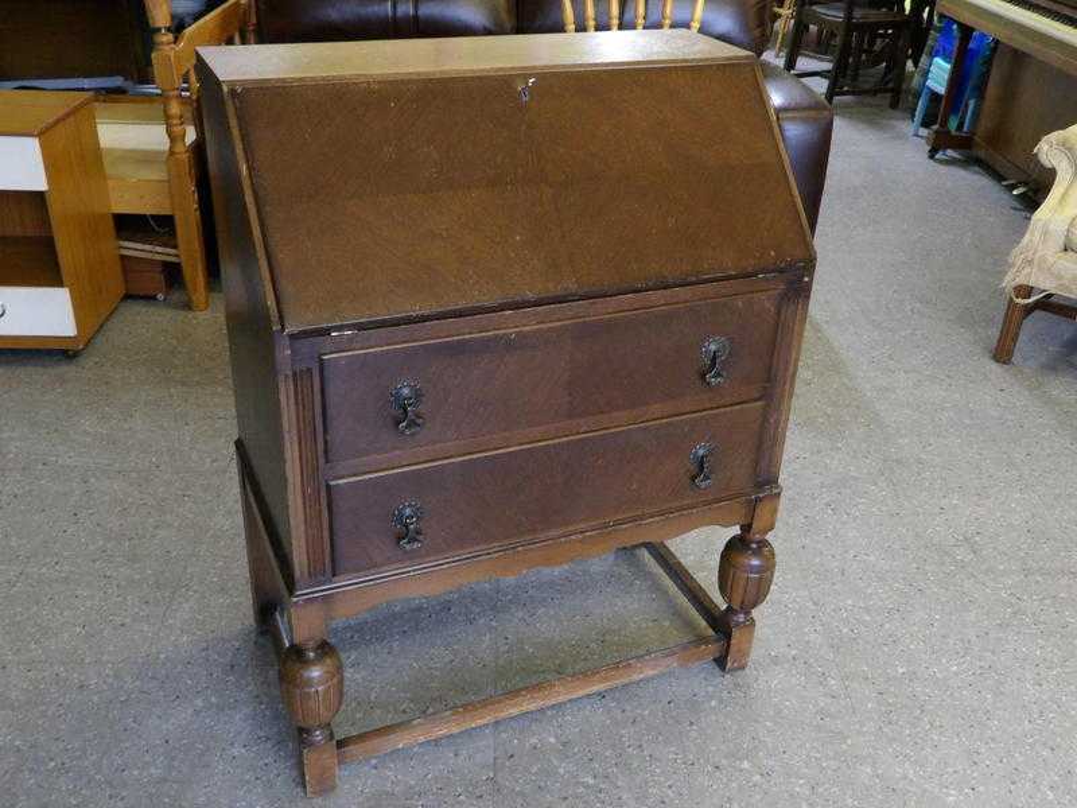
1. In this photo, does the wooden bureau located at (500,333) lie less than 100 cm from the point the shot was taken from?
No.
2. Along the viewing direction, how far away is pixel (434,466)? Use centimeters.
218.1 cm.
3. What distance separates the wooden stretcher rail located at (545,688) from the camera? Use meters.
2.496 m.
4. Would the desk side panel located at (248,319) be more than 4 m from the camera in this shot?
No.
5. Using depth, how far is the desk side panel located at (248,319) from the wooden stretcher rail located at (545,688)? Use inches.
29.3 in.
